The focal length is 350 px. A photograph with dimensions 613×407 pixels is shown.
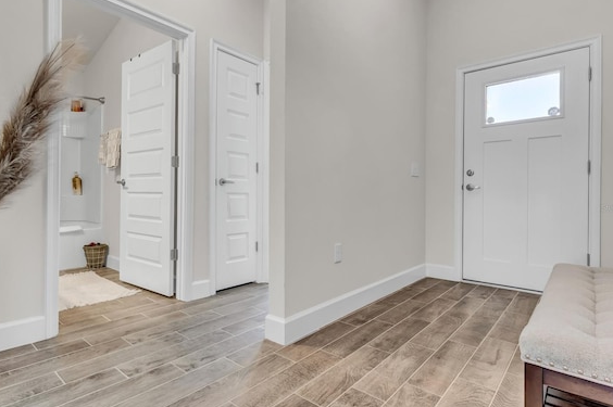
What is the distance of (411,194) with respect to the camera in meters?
3.28

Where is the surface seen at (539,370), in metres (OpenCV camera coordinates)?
(0.72, 0.52, 1.09)

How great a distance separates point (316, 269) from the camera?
6.94ft

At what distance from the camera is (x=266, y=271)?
10.7 ft

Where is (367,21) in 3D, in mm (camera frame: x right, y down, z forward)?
(458, -1373, 2643)

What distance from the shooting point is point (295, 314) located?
1950mm

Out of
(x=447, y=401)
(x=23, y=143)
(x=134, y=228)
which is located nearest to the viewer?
(x=447, y=401)

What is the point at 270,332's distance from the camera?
1.92 meters

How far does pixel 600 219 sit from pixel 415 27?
7.41ft

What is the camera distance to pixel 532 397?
1.09 metres

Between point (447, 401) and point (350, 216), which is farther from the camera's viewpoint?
point (350, 216)

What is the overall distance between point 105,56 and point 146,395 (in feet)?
13.9

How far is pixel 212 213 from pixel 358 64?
161 centimetres

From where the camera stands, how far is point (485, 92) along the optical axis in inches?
128

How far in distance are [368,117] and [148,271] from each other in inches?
87.0

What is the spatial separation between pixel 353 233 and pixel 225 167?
1.26 meters

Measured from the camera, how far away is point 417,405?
134 centimetres

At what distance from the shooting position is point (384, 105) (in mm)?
2850

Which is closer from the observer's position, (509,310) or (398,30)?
(509,310)

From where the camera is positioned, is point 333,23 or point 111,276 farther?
point 111,276

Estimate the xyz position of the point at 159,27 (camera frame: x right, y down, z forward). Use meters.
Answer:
(-1.08, -1.28, 2.50)

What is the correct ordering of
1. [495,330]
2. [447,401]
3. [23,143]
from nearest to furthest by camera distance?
[447,401]
[23,143]
[495,330]

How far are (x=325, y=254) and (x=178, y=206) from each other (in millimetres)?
1266
